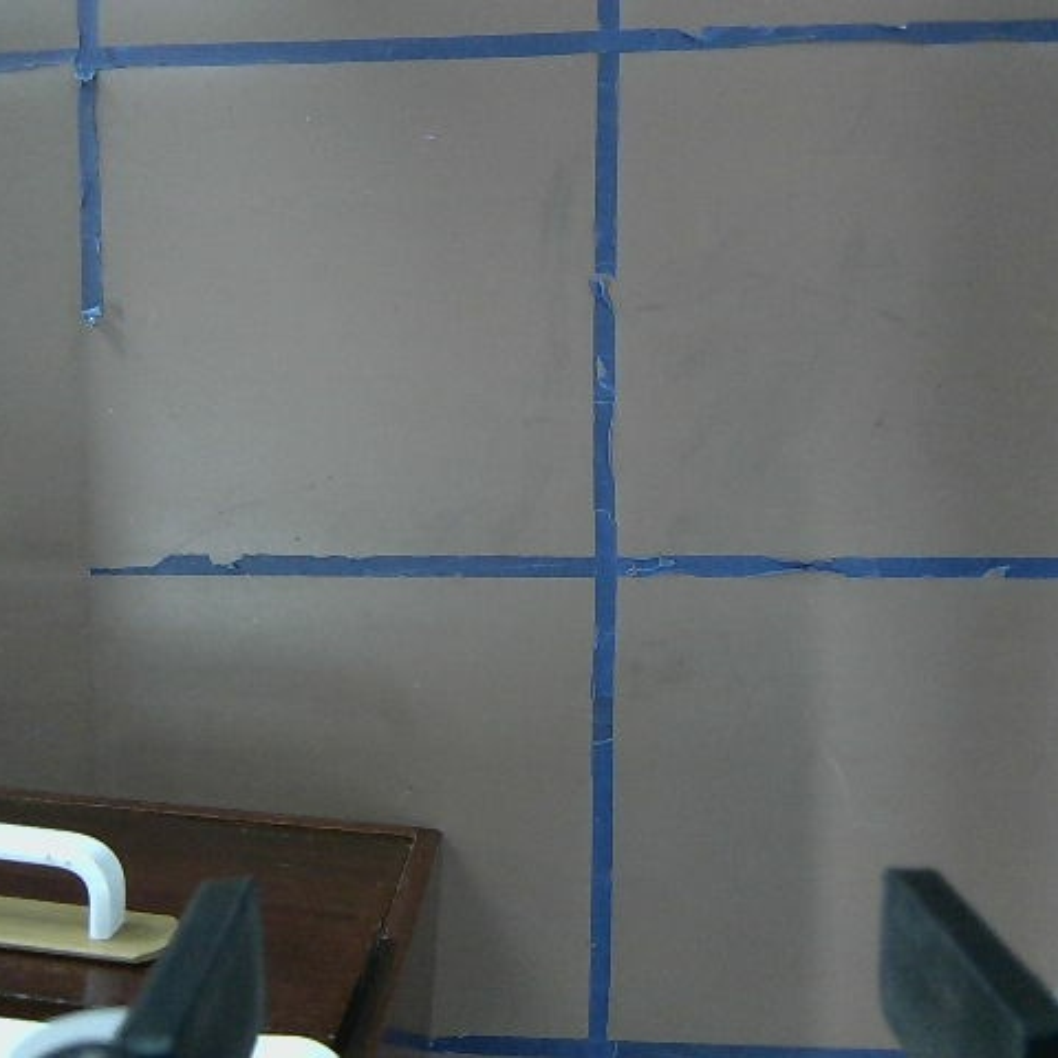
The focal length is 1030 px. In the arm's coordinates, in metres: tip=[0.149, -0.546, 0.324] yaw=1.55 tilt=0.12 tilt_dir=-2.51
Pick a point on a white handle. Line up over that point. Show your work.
White handle: at (69, 849)
Where the gripper would land: (564, 636)
Error right in the image ≈ -0.165 m
Error up in the image ≈ -0.049 m
Image right, in the arm's axes = (cos(yaw), sin(yaw)) = (cos(1.55), sin(1.55)) = (0.021, 1.000)
Image up, in the arm's axes = (-sin(yaw), cos(yaw)) = (-1.000, 0.021)
Move = error right × image right + error up × image up = -0.165 × (0.021, 1.000) + (-0.049) × (-1.000, 0.021) = (0.046, -0.166) m
Goal = tip + move = (0.149, -0.546) + (0.046, -0.166) = (0.195, -0.712) m
Length of the move = √(0.046² + (-0.166)²) = 0.172 m
Already lined up (within 0.02 m)? 0.172 ≥ 0.02, so no
